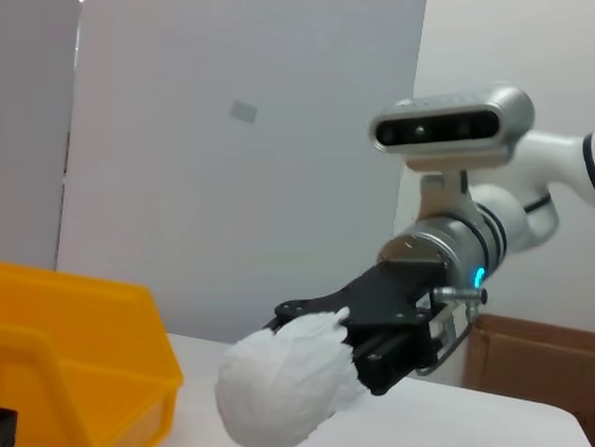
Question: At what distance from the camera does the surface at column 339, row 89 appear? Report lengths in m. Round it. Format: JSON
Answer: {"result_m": 0.90}

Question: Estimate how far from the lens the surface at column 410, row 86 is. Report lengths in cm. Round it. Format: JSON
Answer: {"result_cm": 91}

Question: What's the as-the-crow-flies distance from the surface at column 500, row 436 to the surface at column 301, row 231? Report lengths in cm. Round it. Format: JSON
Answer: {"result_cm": 36}

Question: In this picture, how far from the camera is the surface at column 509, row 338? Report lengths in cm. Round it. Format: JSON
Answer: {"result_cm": 258}

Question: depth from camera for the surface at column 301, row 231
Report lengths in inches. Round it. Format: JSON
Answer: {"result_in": 36}

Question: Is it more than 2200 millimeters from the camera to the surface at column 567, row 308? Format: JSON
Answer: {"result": true}

